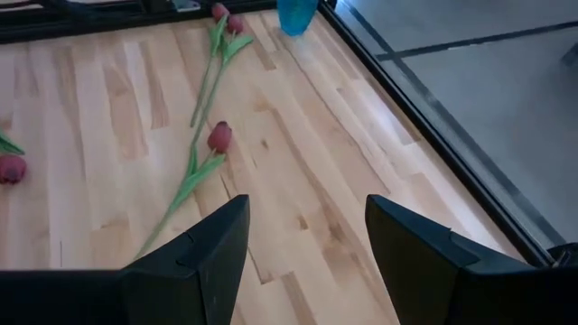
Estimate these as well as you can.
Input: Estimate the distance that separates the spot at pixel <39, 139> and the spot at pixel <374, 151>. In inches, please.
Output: 20.5 in
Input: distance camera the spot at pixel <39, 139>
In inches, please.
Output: 17.0 in
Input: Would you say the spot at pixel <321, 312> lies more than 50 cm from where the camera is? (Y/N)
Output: N
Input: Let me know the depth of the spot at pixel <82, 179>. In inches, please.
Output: 16.0 in
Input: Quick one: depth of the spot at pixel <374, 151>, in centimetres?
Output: 49.6 cm
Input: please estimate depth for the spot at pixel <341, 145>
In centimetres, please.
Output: 49.4 cm
